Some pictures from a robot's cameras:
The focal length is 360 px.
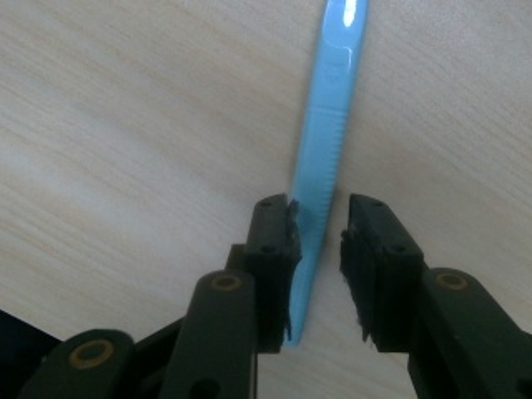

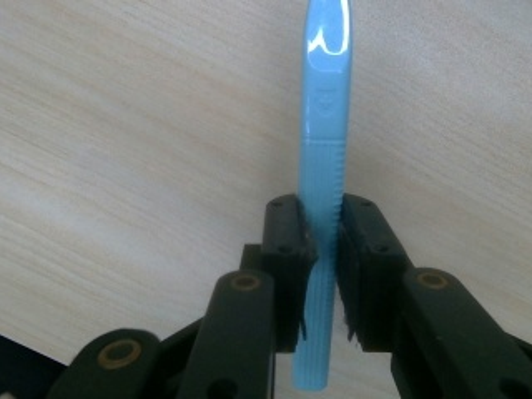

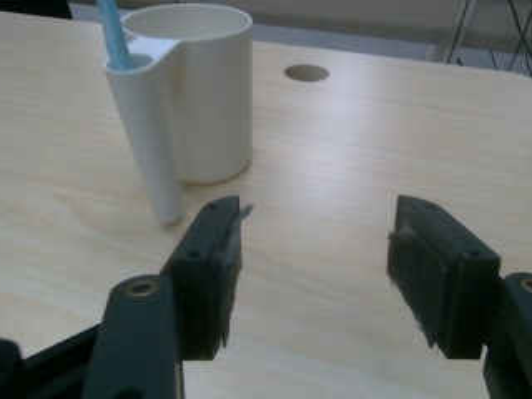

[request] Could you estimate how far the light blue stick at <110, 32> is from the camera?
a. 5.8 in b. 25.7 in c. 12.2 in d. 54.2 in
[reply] a
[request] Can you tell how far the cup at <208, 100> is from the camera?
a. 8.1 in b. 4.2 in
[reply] a
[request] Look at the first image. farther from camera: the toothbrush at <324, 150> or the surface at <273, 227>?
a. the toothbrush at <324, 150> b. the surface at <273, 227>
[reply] a
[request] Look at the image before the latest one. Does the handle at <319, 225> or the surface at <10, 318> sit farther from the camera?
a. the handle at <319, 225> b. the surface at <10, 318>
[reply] b
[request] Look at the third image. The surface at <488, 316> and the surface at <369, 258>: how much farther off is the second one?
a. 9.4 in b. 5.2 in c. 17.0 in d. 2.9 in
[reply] b
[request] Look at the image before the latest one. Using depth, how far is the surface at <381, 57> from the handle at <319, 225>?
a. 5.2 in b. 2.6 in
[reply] b
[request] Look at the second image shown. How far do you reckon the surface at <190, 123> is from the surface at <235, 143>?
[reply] 0.7 in.
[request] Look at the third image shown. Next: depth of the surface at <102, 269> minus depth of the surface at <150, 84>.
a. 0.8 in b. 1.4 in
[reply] b
